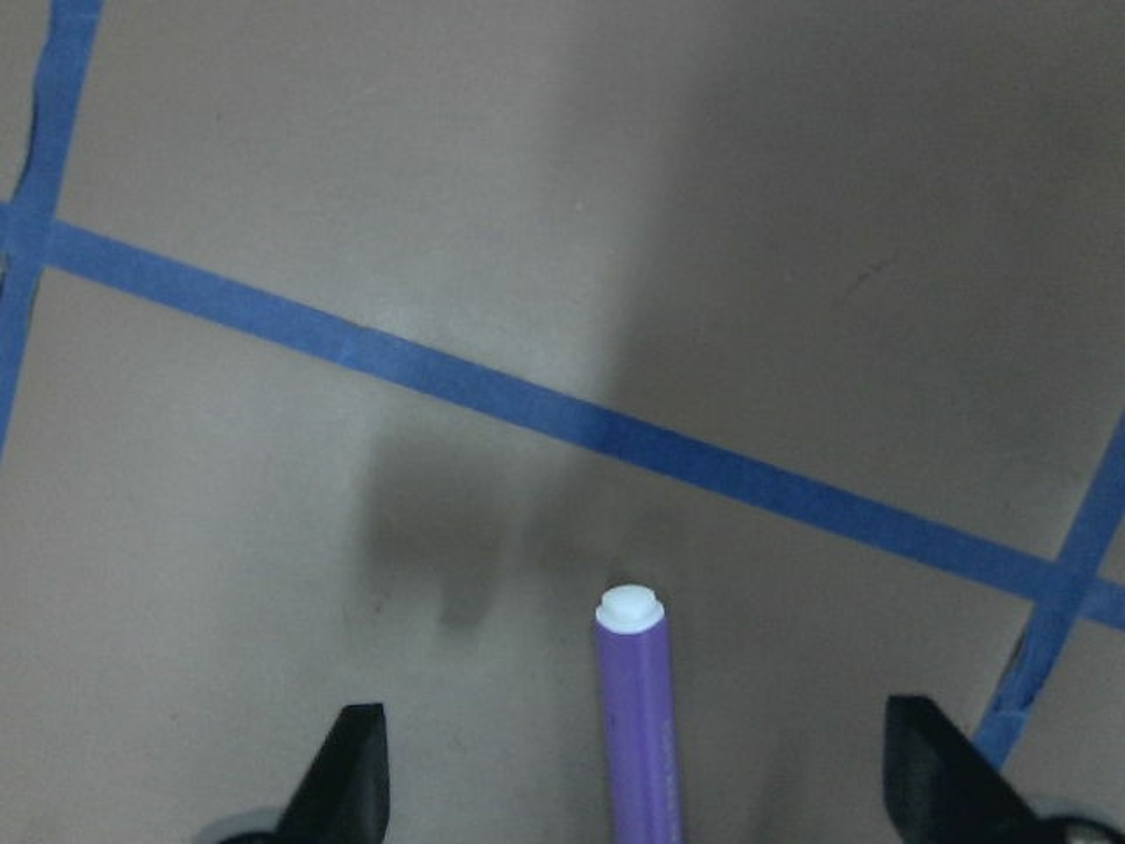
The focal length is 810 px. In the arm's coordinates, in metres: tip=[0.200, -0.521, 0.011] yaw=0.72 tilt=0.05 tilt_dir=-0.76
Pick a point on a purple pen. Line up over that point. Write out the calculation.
Purple pen: pixel (635, 658)
Going straight down, the gripper lands at: (624, 674)
Offset right in the picture ≈ 0.002 m
Offset up in the picture ≈ 0.004 m
Picture right, in the arm's axes = (cos(yaw), sin(yaw)) = (cos(0.72), sin(0.72)) = (0.752, 0.659)
Picture up, in the arm's axes = (-sin(yaw), cos(yaw)) = (-0.659, 0.752)
Move = offset right · picture right + offset up · picture up = 0.002 · (0.752, 0.659) + 0.004 · (-0.659, 0.752) = (-0.001, 0.004) m
Target = tip + move = (0.200, -0.521) + (-0.001, 0.004) = (0.199, -0.517) m
Distance to move = √((-0.001)² + 0.004²) = 0.004 m
Lined up to begin with (within 0.02 m)? 0.004 < 0.02, so yes
